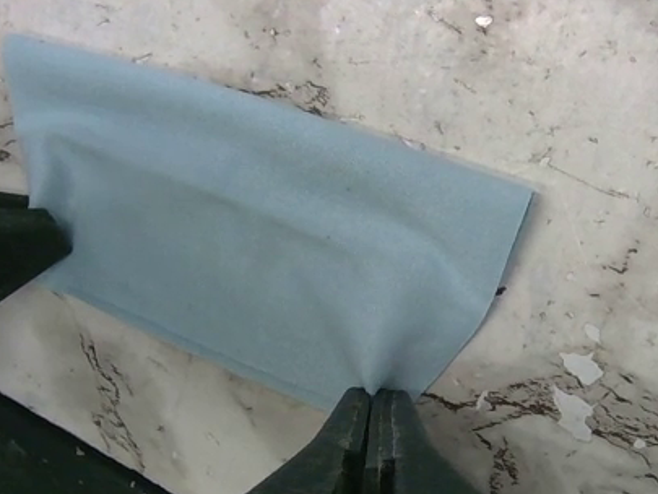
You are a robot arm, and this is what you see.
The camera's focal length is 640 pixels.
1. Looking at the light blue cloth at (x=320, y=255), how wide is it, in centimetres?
Best guess: 6.7 cm.
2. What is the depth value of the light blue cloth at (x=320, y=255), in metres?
It's 0.149 m away.
